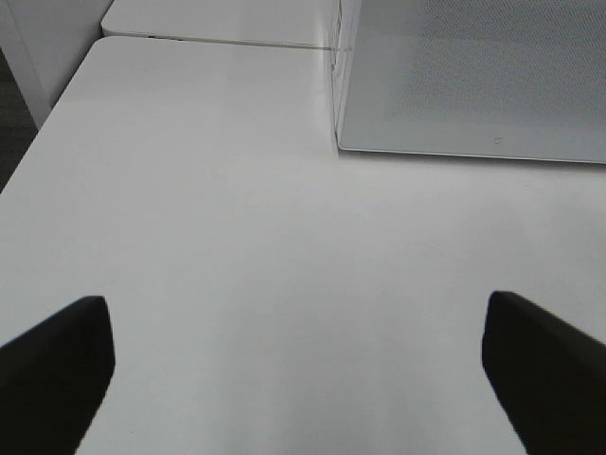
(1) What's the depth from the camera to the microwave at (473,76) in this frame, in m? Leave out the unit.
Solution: 0.429
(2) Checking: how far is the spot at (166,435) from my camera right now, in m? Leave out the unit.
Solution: 0.324
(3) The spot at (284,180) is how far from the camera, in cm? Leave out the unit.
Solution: 49.3
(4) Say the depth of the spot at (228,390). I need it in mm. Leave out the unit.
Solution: 346
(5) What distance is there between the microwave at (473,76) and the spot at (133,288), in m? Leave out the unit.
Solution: 0.356
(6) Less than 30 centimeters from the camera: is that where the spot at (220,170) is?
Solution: No.
